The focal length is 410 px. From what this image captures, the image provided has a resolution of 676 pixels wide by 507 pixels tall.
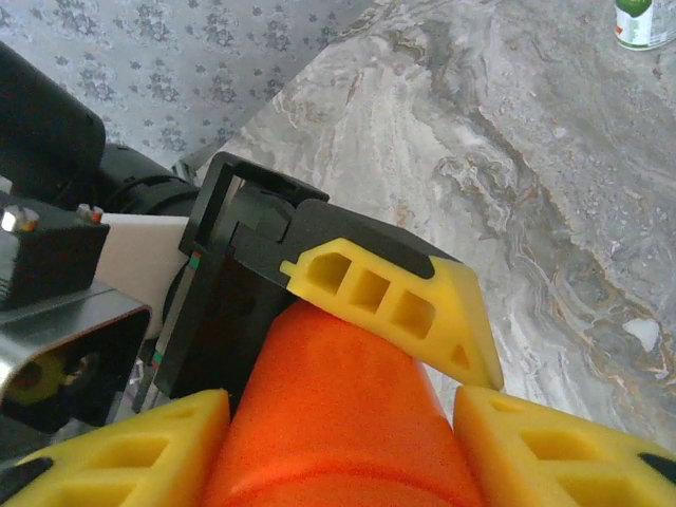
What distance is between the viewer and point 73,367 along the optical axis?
0.087 m

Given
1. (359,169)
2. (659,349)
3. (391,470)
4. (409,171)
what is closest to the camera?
(391,470)

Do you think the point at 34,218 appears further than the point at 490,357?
No

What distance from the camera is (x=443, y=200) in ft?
1.296

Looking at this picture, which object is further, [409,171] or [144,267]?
[409,171]

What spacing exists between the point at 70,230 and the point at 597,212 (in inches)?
13.69

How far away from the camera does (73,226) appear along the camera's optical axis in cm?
8.2

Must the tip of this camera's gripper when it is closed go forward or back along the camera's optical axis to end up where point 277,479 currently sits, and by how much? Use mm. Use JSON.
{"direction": "back", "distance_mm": 34}

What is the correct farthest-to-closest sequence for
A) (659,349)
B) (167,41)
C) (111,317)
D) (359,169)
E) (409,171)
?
1. (167,41)
2. (359,169)
3. (409,171)
4. (659,349)
5. (111,317)

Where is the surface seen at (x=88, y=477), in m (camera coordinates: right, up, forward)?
(-0.036, -0.032, 0.059)

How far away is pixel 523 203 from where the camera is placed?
0.352 m

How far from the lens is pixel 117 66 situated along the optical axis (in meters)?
0.556

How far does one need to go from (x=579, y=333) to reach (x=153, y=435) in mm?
303

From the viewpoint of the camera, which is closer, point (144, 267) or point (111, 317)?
point (111, 317)

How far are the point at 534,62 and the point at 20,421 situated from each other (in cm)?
46.2

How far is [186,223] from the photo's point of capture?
136 millimetres

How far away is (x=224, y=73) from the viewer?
623mm

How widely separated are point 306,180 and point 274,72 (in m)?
0.255

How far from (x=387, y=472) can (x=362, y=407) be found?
15 mm

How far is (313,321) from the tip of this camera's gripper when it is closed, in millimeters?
27

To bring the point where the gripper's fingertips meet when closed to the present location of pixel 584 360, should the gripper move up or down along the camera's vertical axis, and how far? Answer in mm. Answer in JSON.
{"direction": "down", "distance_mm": 39}

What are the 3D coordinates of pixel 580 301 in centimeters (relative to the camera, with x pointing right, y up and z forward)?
(17.7, -3.5, 30.1)

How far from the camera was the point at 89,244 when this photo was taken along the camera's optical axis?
0.288 ft

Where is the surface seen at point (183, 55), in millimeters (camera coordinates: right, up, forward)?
(-222, 282, 582)

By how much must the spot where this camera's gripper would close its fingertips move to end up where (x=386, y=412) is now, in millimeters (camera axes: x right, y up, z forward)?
(7, 6, -18)

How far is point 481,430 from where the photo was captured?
7.7 centimetres

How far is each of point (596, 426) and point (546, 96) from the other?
1.257 ft
